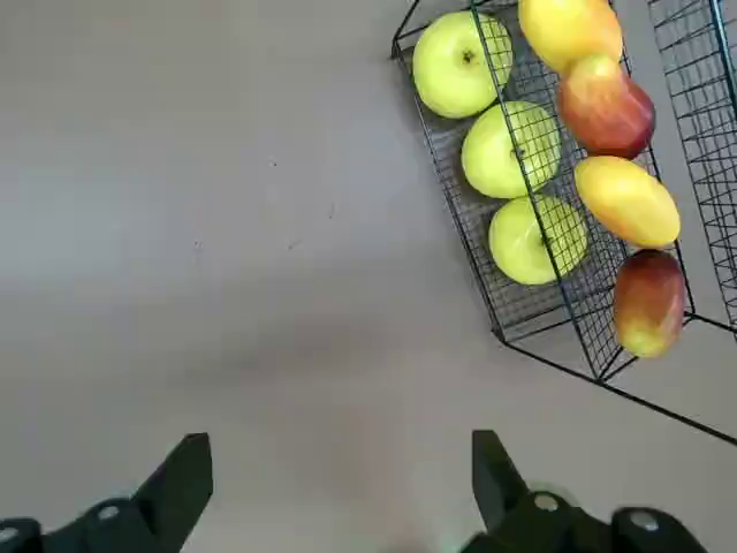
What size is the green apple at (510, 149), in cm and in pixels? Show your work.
Actual span ≈ 10.7 cm
Endpoints: (462, 149), (560, 149)
Span in pixels = 560 − 462 = 98 px
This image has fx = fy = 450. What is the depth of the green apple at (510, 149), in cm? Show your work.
Depth = focal length × actual span / span in pixels = 450 × 10.7 / 98 = 49.1 cm
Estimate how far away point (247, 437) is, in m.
0.65
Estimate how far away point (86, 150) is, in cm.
59.5
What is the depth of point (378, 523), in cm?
66.7
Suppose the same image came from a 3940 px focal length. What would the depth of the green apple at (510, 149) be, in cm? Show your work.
Depth = focal length × actual span / span in pixels = 3940 × 10.7 / 98 = 430.2 cm
